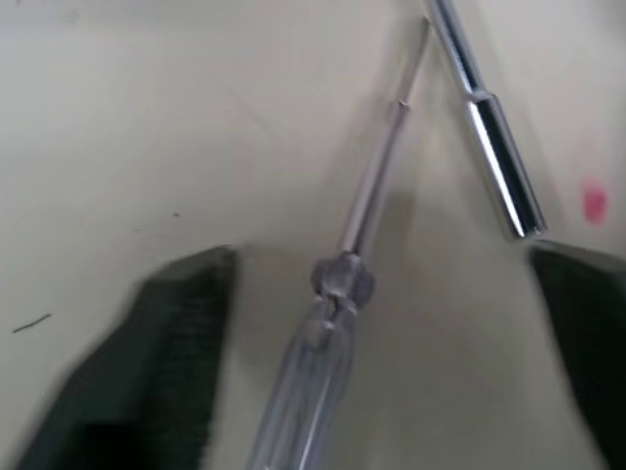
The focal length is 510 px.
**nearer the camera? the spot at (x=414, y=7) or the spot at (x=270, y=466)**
The spot at (x=270, y=466) is closer to the camera.

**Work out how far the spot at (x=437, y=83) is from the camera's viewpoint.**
It's about 11.5 cm away.

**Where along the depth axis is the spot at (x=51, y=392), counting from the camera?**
Around 9.8 cm.

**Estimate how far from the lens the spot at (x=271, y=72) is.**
The spot at (x=271, y=72) sits about 11.2 cm away.

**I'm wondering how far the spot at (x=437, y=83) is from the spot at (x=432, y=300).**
Roughly 4.9 cm in a straight line.

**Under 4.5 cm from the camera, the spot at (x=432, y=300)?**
no

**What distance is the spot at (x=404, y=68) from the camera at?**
It's about 11.5 cm away.

